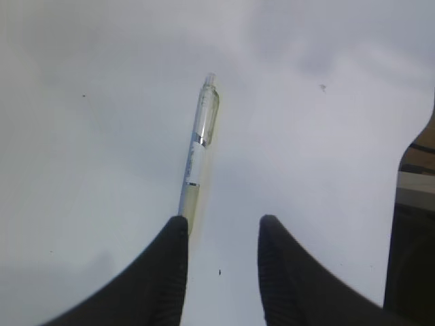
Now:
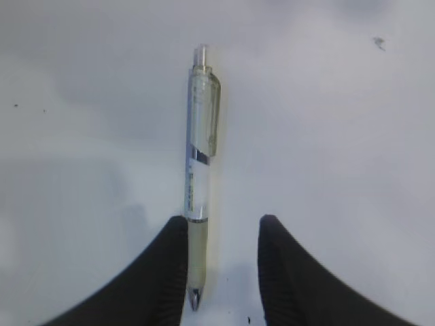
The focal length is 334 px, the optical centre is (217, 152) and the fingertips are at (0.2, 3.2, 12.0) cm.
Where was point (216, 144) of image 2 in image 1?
[212, 138]
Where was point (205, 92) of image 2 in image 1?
[210, 101]
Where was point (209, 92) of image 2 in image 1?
[212, 101]
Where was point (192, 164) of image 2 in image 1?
[195, 145]
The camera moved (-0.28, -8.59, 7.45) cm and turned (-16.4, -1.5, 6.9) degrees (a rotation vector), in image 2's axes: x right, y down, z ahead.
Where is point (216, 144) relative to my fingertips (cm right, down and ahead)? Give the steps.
Same point in image 1: (212, 138)
Lens distortion: small
Without the rotation = (212, 138) rotated by (16.4, 1.5, -6.9) degrees = (213, 39)
Disparity in y = 39 − 144 = -105 px
Pixels from centre = 39 − 152 = -113 px
Depth = (focal length × move down − pixels from centre × move ahead) / disparity = (334 × (-8.59) − (-113) × 7.45) / (-105) = (-2869.06 − (-841.85)) / (-105) = -2027.21 / (-105) = 19.3 cm
Right of the camera = (x − centre x) × depth / focal length = (216 − 217) × 19.3 / 334 = -0.1 cm
Down from the camera = (y − centre y) × depth / focal length = (144 − 152) × 19.3 / 334 = -0.5 cm
Offset = (right, down, depth) − fingertips = (-0.1, -0.5, 19.3) − (0.2, 3.2, 12.0) = (-0.3, -3.7, 7.3) cm
Is that point where the fingertips would close? no
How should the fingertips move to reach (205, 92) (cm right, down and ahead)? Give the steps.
Same point in image 1: (210, 101)
Lens distortion: small
Without the rotation = (210, 101) rotated by (16.4, 1.5, -6.9) degrees = (206, -3)
Disparity in y = -3 − 92 = -95 px
Pixels from centre = -3 − 152 = -155 px
Depth = (focal length × move down − pixels from centre × move ahead) / disparity = (334 × (-8.59) − (-155) × 7.45) / (-95) = (-2869.06 − (-1154.75)) / (-95) = -1714.31 / (-95) = 18.0 cm
Right of the camera = (x − centre x) × depth / focal length = (205 − 217) × 18.0 / 334 = -0.6 cm
Down from the camera = (y − centre y) × depth / focal length = (92 − 152) × 18.0 / 334 = -3.2 cm
Offset = (right, down, depth) − fingertips = (-0.6, -3.2, 18.0) − (0.2, 3.2, 12.0) = (-0.8, -6.4, 6.0) cm
Is that point where the fingertips would close? no
